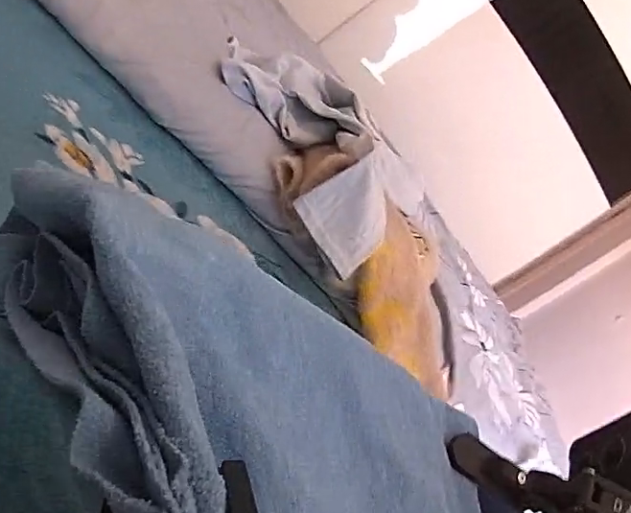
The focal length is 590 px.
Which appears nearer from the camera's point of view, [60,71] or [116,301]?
[116,301]

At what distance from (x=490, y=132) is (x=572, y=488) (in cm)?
177.5

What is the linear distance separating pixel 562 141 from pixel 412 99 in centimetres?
54.2

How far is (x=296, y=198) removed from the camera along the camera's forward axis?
0.53 m

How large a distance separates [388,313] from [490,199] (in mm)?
1539

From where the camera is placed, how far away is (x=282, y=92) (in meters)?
0.60

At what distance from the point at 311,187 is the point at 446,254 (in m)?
0.80

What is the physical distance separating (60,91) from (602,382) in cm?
314.4

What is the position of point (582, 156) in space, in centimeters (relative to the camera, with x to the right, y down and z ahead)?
(94.5, -35.7, 189.2)

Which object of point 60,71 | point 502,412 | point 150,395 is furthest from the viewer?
point 502,412

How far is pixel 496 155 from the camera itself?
6.275 ft

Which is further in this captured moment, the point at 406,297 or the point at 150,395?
the point at 406,297

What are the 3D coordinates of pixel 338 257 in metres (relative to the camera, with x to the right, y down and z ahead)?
(0.020, 0.001, 0.500)

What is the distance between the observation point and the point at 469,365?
707 mm

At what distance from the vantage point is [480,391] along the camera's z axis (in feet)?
2.27

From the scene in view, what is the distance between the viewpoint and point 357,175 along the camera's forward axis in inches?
18.77

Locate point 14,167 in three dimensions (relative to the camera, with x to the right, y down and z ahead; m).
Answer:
(-0.166, -0.054, 0.298)

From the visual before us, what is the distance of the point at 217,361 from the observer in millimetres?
140

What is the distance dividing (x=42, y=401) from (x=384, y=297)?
38.7cm

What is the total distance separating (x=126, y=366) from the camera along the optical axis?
0.378 ft

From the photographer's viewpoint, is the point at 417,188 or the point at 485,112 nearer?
the point at 417,188

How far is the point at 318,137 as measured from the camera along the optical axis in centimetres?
59.7

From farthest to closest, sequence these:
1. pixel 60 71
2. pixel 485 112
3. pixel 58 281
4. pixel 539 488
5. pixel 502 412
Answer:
1. pixel 485 112
2. pixel 502 412
3. pixel 60 71
4. pixel 539 488
5. pixel 58 281
